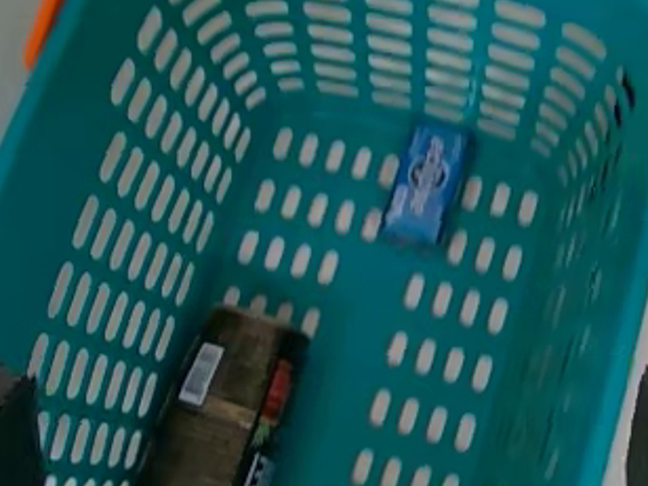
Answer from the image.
Checking: how far is point x=268, y=264 from my camera right now? Answer: 20.7 inches
Check whether the distance from the camera to point x=611, y=66 is below 30 inches. Return a boolean. Answer: true
How far off is point x=617, y=85 from whoever took this picture? Answer: 15.0 inches
distance from camera to point x=632, y=295? Answer: 11.4 inches
Find the distance between point x=602, y=188 and the camera. Answer: 14.8 inches
